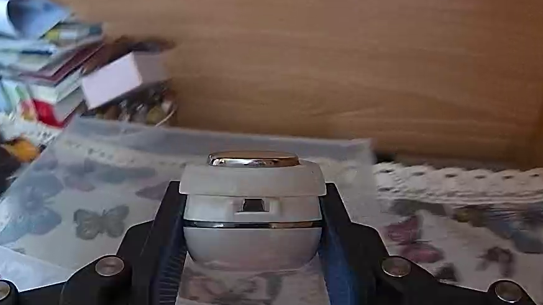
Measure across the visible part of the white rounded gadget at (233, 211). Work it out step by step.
Real span ≈ 3.6 cm
Opposite edges: (184, 211), (320, 211)
Span in pixels = 320 - 184 = 136 px
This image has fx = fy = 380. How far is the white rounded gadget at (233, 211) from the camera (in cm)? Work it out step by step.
Distance = focal length * real span / span in pixels = 380 * 3.6 / 136 = 10.1 cm
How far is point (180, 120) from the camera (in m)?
0.46
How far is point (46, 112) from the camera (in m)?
0.36
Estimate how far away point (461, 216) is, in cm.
29.9
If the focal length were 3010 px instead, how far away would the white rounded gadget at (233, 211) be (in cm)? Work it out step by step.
Distance = focal length * real span / span in pixels = 3010 * 3.6 / 136 = 79.7 cm
